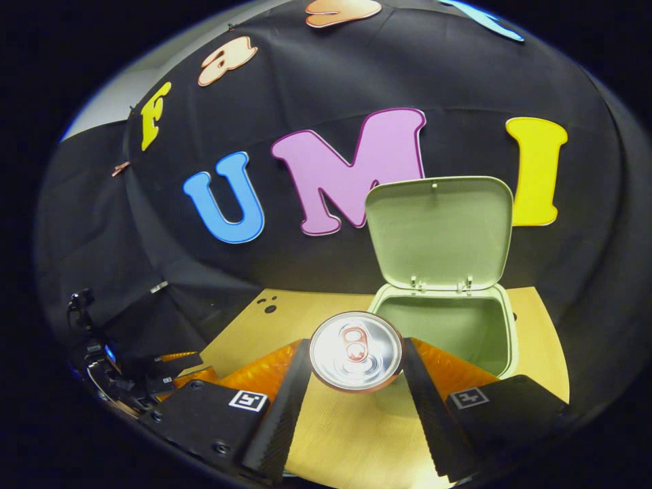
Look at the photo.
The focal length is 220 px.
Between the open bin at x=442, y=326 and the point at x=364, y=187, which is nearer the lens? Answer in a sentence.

The open bin at x=442, y=326 is nearer the lens.

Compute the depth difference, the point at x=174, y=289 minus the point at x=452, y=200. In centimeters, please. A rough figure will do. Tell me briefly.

54 cm, approximately.

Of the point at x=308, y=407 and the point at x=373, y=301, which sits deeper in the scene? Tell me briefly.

The point at x=308, y=407, I'd say.

